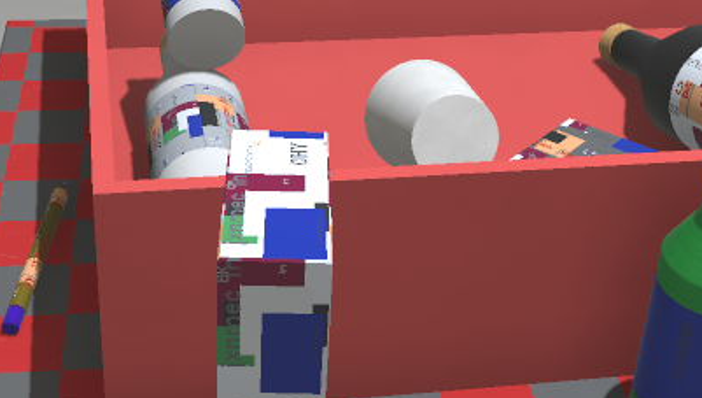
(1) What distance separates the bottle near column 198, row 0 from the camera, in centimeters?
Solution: approx. 72 centimetres
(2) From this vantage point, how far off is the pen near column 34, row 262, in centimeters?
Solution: approx. 66 centimetres
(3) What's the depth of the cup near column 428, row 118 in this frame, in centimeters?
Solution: approx. 65 centimetres
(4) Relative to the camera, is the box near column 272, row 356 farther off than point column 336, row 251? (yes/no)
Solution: no
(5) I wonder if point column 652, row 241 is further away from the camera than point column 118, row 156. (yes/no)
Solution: no
